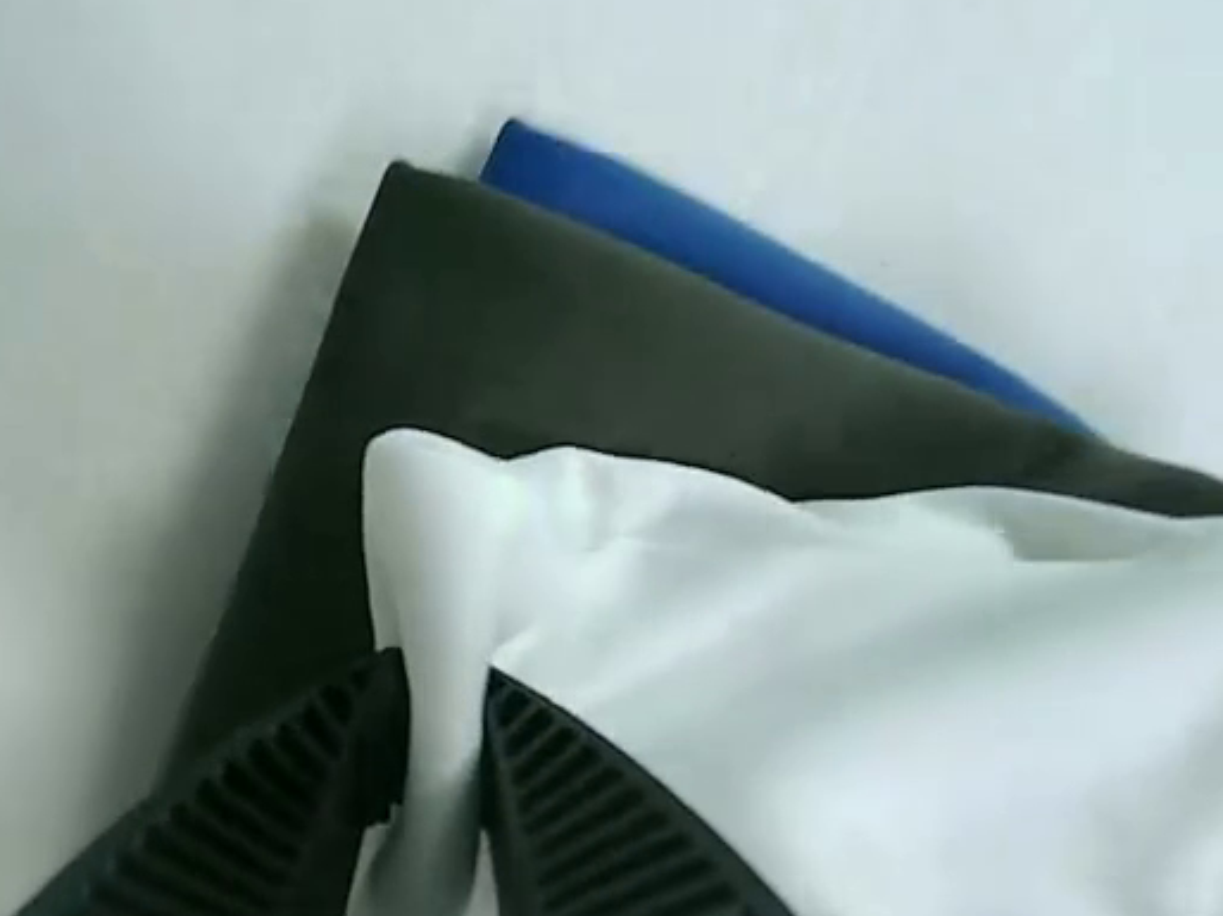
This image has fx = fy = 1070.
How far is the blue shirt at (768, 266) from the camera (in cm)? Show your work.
Actual size: about 9.8 cm
Edges: (492, 146), (1022, 378)
Apparent size = sqrt((1022 - 492)^2 + (378 - 146)^2) = 579 px
Depth = focal length * actual size / apparent size = 1070 * 9.8 / 579 = 18.1 cm
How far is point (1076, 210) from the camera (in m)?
0.199
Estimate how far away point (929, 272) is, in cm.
19.2
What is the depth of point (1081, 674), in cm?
14.7
